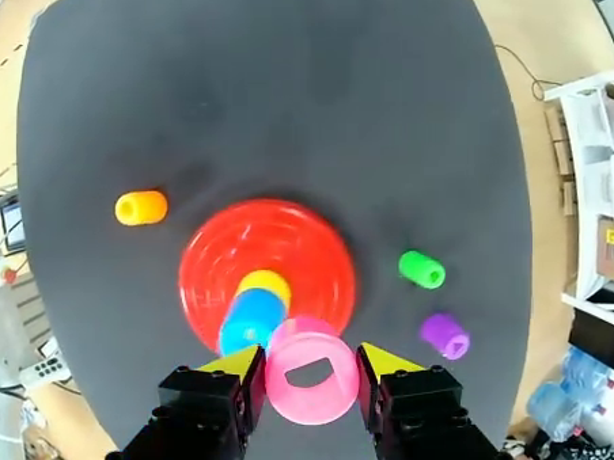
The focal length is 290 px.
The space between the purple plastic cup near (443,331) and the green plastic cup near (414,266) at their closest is 5.7cm.
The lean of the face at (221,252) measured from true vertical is 86°.
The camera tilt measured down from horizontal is 83°.
